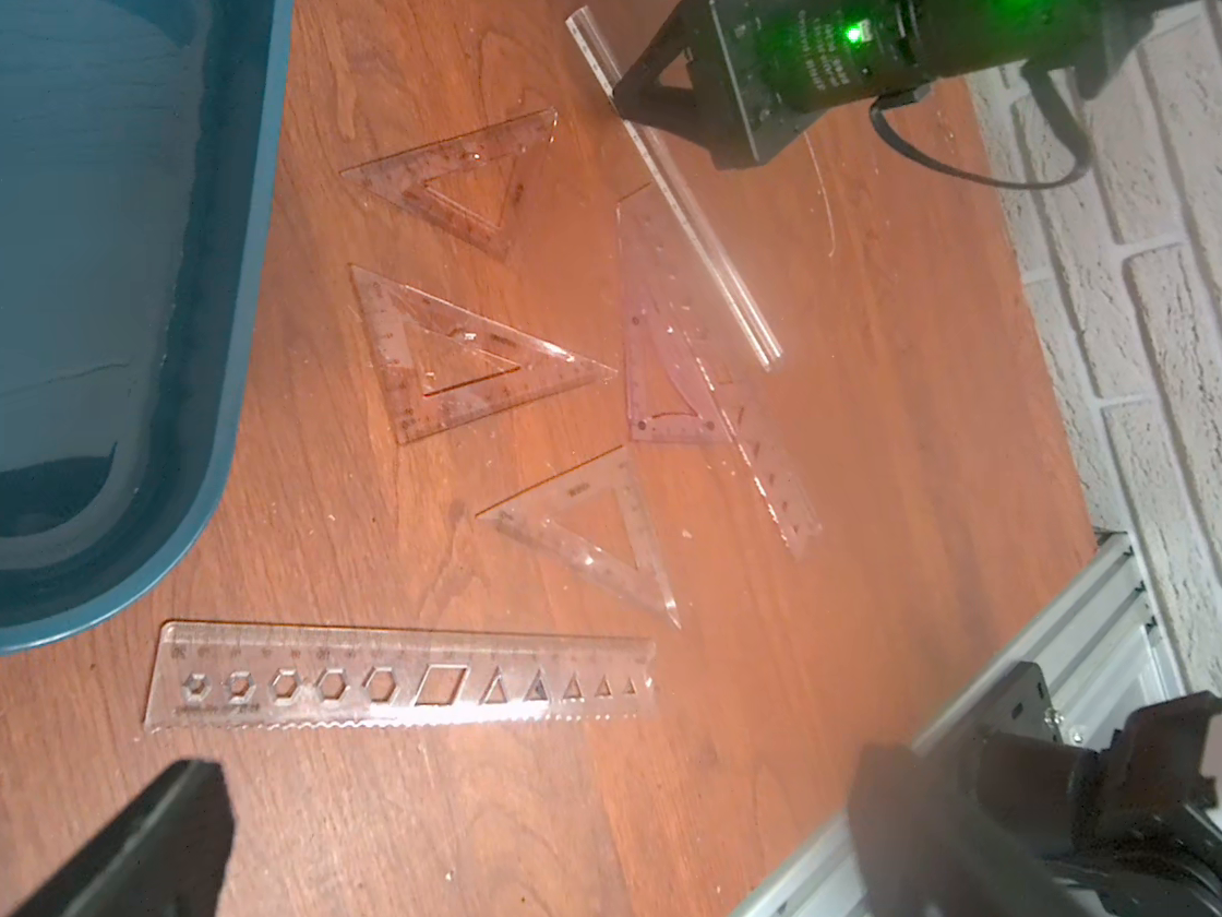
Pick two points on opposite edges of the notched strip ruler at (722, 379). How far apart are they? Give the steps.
True span ~ 20.7 cm
Edges: (628, 196), (808, 547)
Span in the image = sqrt((808 - 628)**2 + (547 - 196)**2) = 394 px
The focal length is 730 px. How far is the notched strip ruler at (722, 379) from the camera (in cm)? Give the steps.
Distance from the camera = focal length * true span / span in the image = 730 * 20.7 / 394 = 38.4 cm
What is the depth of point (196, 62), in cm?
27.1
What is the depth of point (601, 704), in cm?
32.2
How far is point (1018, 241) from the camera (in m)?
0.64
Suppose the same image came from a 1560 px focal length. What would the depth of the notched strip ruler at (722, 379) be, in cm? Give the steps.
Distance from the camera = focal length * true span / span in the image = 1560 * 20.7 / 394 = 82.0 cm
